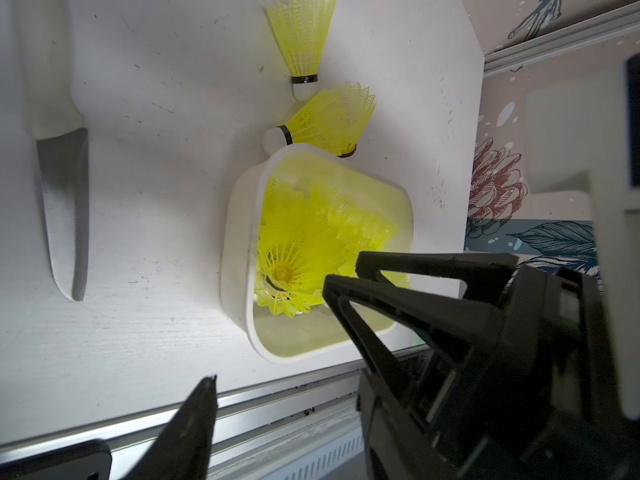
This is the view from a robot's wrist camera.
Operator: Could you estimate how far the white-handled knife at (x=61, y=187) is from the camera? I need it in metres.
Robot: Somewhere near 0.145 metres.
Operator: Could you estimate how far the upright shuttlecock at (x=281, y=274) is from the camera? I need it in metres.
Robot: Somewhere near 0.242 metres.
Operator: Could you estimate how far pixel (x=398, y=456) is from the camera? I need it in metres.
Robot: Somewhere near 0.071 metres.
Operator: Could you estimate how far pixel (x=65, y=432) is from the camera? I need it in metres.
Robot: Somewhere near 0.156 metres.
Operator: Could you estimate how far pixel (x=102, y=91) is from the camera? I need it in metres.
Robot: Somewhere near 0.157 metres.
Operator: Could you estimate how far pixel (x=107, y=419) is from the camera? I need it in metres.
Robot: Somewhere near 0.173 metres.
